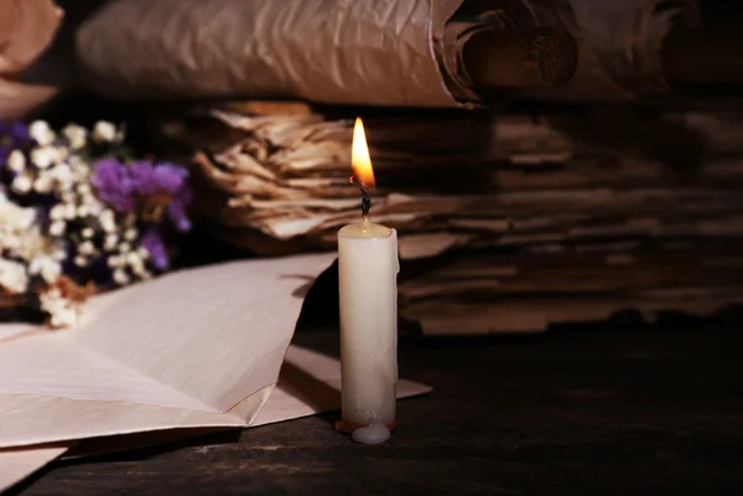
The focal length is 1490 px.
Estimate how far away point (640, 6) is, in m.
0.63
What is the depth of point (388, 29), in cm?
62.1
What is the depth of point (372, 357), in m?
0.54
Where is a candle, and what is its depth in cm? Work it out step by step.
Pixel: (368, 310)
Opposite edges: (358, 119), (370, 437)
Size in the image = √((370 - 358)² + (437 - 119)²) = 318 px
True size ≈ 11.5 cm
Depth = focal length · true size / size in the image = 1490 · 11.5 / 318 = 53.9 cm
